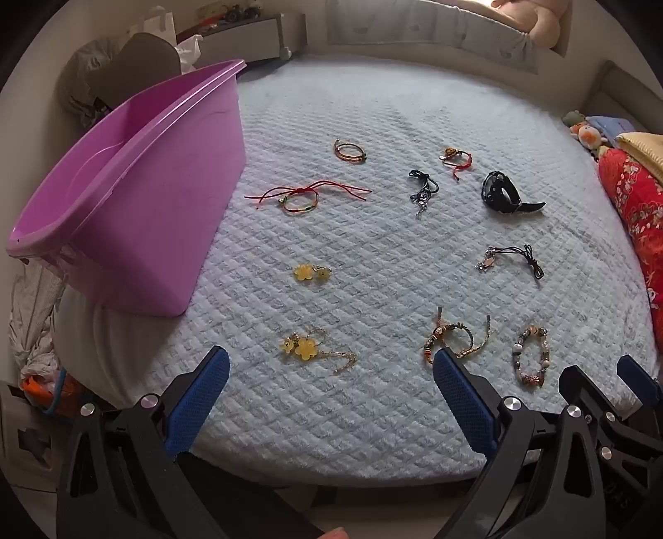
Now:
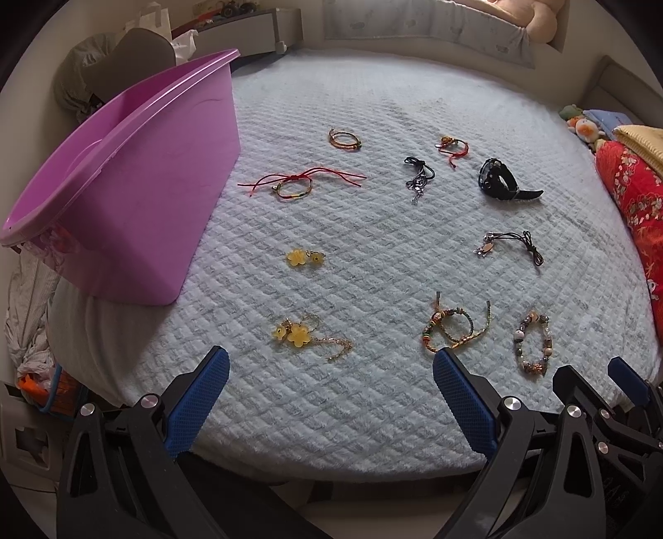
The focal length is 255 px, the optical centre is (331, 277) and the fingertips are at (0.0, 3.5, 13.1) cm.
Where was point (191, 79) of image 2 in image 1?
[199, 93]
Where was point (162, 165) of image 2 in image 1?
[171, 180]
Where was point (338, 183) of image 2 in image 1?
[343, 197]
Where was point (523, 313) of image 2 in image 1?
[522, 327]
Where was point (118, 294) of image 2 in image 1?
[127, 305]
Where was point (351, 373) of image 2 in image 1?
[356, 385]
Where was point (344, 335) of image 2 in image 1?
[349, 348]
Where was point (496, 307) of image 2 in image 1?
[495, 321]
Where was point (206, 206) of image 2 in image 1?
[213, 218]
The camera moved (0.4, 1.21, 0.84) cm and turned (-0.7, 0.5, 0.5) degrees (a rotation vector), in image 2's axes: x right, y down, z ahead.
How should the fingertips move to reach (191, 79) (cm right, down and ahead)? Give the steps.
Same point in image 1: (199, 93)
Lens distortion: too large to triangulate
Estimated depth ≈ 15.9 cm
Right of the camera ≈ -13.4 cm
Down from the camera ≈ -18.9 cm
From the fingertips = (right, down, depth) - fingertips = (-13.4, -18.9, 15.9) - (0.0, 3.5, 13.1) = (-13.4, -22.4, 2.8) cm
Between the fingers? no
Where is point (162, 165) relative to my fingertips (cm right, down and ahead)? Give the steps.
Same point in image 1: (171, 180)
Lens distortion: too large to triangulate
Estimated depth ≈ 17.3 cm
Right of the camera ≈ -15.1 cm
Down from the camera ≈ -10.0 cm
From the fingertips = (right, down, depth) - fingertips = (-15.1, -10.0, 17.3) - (0.0, 3.5, 13.1) = (-15.1, -13.5, 4.2) cm
Between the fingers? no
